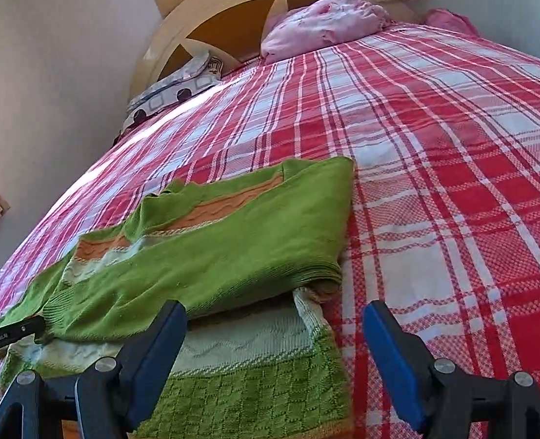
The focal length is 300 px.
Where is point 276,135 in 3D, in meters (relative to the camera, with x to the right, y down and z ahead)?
(0.010, -0.119, 0.412)

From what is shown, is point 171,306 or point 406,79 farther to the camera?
point 406,79

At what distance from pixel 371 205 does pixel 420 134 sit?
0.120 m

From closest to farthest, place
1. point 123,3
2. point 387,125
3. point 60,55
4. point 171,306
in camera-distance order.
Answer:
point 171,306 → point 387,125 → point 123,3 → point 60,55

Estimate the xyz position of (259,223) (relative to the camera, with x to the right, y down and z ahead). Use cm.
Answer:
(-0.9, 0.3, 24.2)

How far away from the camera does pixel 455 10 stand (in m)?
1.165

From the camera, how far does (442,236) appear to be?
0.562ft

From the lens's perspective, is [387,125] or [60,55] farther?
[60,55]

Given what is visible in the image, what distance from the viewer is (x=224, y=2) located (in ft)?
4.356

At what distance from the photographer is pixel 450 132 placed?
0.257 meters

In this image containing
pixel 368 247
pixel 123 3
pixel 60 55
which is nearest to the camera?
pixel 368 247

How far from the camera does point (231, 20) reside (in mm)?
1394

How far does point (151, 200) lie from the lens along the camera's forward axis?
330mm

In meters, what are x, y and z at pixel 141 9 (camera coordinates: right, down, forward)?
(-0.801, -1.313, 1.411)

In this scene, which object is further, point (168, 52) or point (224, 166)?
point (168, 52)

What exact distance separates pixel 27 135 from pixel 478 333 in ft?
7.485

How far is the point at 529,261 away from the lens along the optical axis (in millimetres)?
124

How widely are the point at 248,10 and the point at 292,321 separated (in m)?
1.694

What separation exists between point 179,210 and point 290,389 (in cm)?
25.2

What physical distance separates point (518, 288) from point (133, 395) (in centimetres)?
17.7

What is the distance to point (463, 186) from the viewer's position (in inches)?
7.79

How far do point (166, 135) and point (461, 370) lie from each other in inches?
33.58

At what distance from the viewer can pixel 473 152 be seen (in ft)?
0.728
